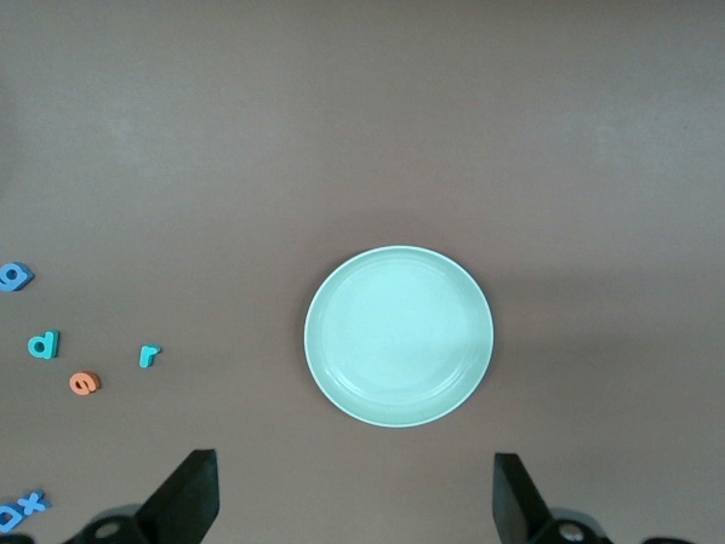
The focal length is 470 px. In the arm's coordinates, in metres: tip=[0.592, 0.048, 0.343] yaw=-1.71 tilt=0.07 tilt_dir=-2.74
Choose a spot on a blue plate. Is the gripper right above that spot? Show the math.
Blue plate: at (400, 324)
Going straight down, the gripper lands at: (365, 292)
Error right in the image ≈ 0.037 m
Error up in the image ≈ -0.034 m
Image right, in the arm's axes = (cos(yaw), sin(yaw)) = (cos(-1.71), sin(-1.71)) = (-0.139, -0.990)
Image up, in the arm's axes = (-sin(yaw), cos(yaw)) = (0.990, -0.139)
Move = error right × image right + error up × image up = 0.037 × (-0.139, -0.990) + (-0.034) × (0.990, -0.139) = (-0.039, -0.032) m
Goal = tip + move = (0.592, 0.048) + (-0.039, -0.032) = (0.553, 0.016) m
Length of the move = √((-0.039)² + (-0.032)²) = 0.050 m
Lined up (within 0.02 m)? 0.050 ≥ 0.02, so no
